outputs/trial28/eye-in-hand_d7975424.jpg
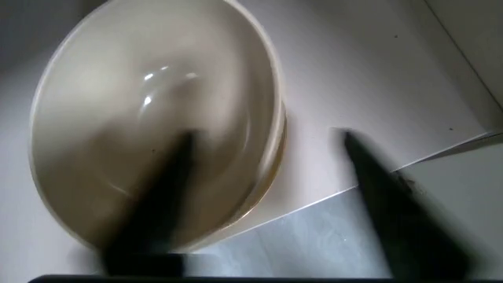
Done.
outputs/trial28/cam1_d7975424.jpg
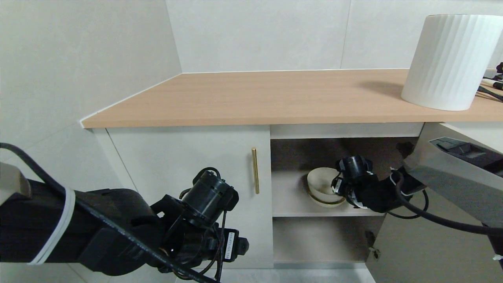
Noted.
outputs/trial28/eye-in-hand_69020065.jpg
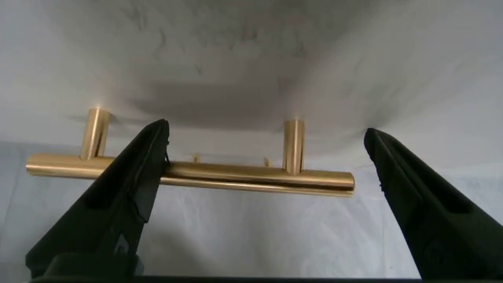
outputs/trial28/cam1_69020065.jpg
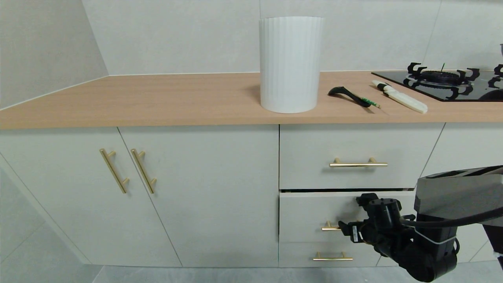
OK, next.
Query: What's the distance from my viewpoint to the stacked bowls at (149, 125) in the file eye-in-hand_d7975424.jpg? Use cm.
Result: About 16.9cm.
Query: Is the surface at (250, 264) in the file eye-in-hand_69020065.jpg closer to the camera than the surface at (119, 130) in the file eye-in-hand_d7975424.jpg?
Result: No.
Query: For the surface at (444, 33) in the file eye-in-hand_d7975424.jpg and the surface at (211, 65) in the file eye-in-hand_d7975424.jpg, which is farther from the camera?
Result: The surface at (444, 33) in the file eye-in-hand_d7975424.jpg.
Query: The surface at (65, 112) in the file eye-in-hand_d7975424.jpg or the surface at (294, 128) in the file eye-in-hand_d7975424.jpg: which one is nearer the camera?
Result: The surface at (65, 112) in the file eye-in-hand_d7975424.jpg.
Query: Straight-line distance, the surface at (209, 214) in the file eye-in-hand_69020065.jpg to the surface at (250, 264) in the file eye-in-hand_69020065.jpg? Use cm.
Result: About 12.8cm.
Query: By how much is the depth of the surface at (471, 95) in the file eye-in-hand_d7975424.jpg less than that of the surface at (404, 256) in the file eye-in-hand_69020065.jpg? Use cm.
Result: 33.0cm.
